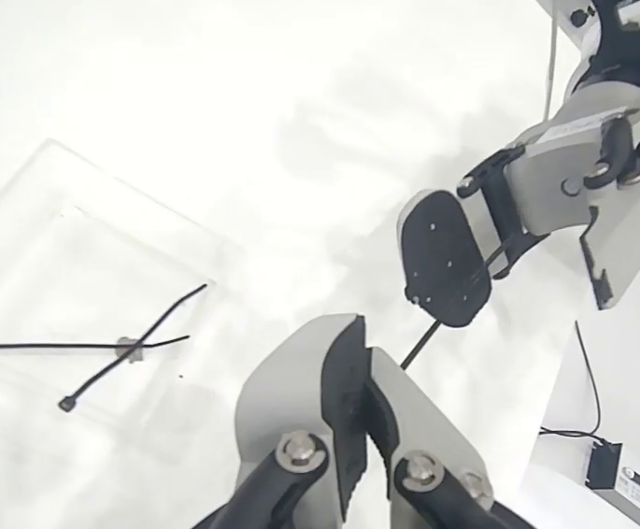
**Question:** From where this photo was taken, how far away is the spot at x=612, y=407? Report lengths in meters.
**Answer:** Roughly 1.294 meters.

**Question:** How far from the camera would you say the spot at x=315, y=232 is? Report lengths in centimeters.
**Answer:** The depth is 29.3 centimeters.

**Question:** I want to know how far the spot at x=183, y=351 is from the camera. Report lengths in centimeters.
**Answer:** 23.0 centimeters, roughly.

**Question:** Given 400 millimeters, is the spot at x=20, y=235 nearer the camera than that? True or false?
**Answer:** true

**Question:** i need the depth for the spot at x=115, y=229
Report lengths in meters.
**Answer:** It's roughly 0.245 meters from the lens.

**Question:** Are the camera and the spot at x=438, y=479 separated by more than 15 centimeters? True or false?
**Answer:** false

